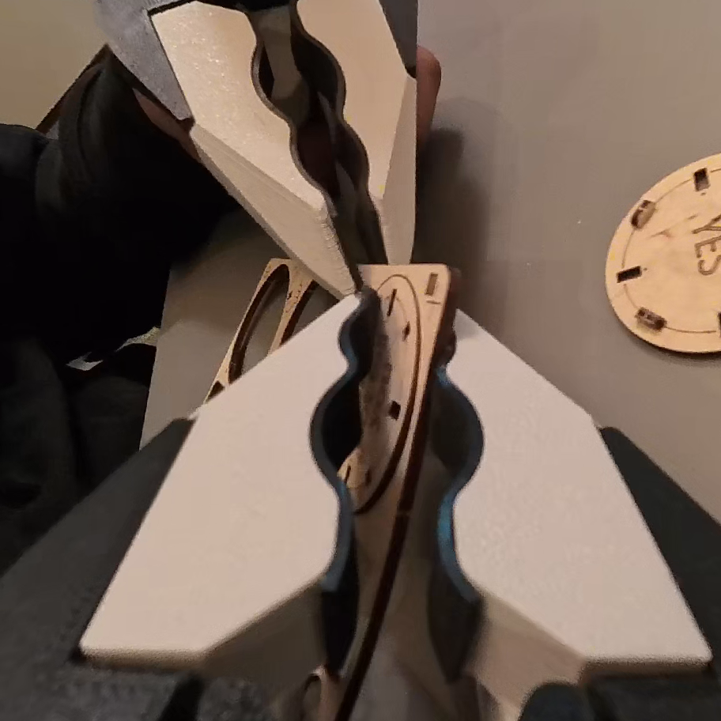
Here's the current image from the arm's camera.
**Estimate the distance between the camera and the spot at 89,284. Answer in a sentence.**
The depth is 38.8 cm.

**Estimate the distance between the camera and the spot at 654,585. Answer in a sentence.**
The depth is 6.9 cm.

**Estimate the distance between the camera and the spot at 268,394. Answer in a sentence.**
The depth is 10.1 cm.

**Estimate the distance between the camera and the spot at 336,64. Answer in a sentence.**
The depth is 17.3 cm.

